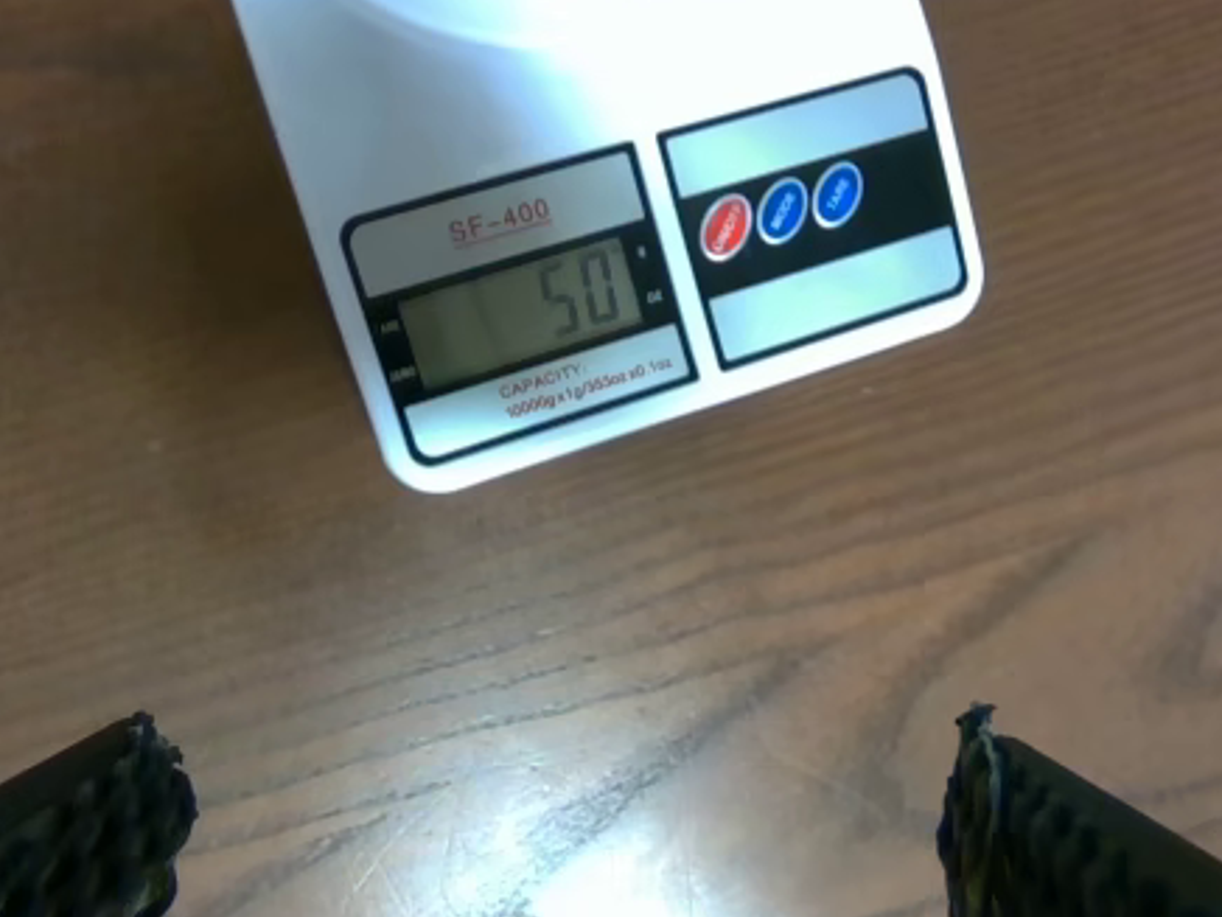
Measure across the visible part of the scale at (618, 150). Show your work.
Actual size ~ 15.0 cm
Edges: (313, 232), (930, 36)
Apparent size = sqrt((930 - 313)**2 + (232 - 36)**2) = 647 px
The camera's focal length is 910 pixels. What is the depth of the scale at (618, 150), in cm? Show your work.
Depth = focal length * actual size / apparent size = 910 * 15.0 / 647 = 21.1 cm
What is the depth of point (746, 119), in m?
0.208
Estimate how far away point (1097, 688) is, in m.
0.243
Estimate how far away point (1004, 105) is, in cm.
24.2
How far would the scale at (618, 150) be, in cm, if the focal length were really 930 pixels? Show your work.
Depth = focal length * actual size / apparent size = 930 * 15.0 / 647 = 21.6 cm
